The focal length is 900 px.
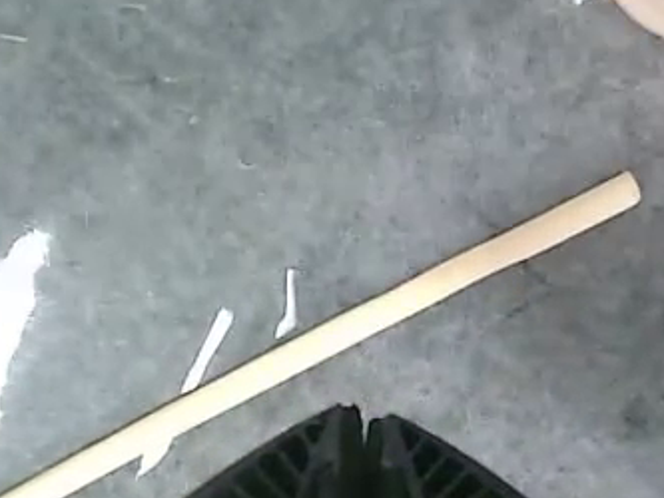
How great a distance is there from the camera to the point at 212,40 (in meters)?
0.16

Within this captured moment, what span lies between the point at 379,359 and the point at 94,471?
5.7 centimetres

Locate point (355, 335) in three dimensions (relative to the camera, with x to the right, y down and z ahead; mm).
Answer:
(4, 16, 163)

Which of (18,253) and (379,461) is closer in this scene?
(379,461)

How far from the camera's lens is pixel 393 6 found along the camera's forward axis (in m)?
0.15

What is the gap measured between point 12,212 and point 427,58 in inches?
3.03

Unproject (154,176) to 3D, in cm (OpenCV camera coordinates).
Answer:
(-3.1, -1.3, 16.2)

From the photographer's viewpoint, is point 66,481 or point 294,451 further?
point 66,481

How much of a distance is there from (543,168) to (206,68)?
0.06 m

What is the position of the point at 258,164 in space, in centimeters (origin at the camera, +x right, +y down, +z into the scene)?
(-1.3, -1.5, 16.0)

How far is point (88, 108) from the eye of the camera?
0.16 metres

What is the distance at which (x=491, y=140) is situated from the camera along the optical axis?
155mm

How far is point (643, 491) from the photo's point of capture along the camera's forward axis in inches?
6.36

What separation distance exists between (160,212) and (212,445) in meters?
0.04

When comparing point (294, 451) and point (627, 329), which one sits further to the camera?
point (627, 329)

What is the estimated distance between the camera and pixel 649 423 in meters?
0.16

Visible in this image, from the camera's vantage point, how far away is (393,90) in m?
0.15

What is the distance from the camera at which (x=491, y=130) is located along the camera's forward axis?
6.08 inches

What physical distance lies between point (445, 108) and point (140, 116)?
0.172ft

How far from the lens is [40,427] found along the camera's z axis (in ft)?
0.56
